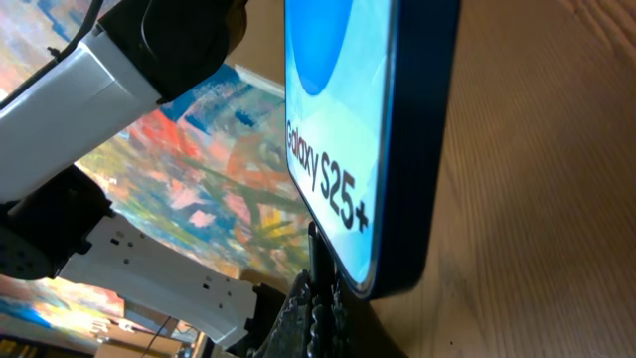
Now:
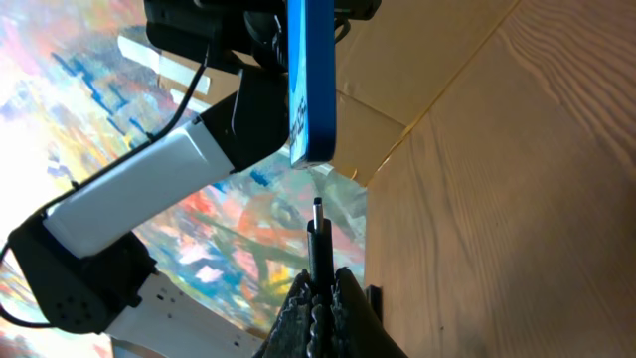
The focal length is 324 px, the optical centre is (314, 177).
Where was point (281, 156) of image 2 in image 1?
[265, 93]
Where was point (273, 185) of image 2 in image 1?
[260, 125]
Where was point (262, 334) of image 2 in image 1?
[257, 275]
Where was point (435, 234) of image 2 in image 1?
hidden
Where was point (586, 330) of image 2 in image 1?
[574, 261]
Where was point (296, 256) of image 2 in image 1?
[288, 199]
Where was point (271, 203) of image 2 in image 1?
[259, 145]
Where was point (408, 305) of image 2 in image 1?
hidden
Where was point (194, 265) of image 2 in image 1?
[186, 209]
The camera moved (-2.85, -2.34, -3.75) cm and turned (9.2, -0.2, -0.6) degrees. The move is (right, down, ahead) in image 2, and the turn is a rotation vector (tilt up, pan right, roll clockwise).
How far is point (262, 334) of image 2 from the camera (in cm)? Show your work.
Same point in image 1: (257, 275)
Lens distortion: small
With the camera's turn undone = (257, 275) rotated by (-9.2, 0.2, 0.6) degrees = (253, 334)
Shift in x = 253 − 262 = -9 px, too small to triangulate
Estimated depth ≈ 162.9 cm
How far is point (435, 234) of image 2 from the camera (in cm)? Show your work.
Same point in image 1: hidden, so can't triangulate
Estimated depth ≈ 50.4 cm
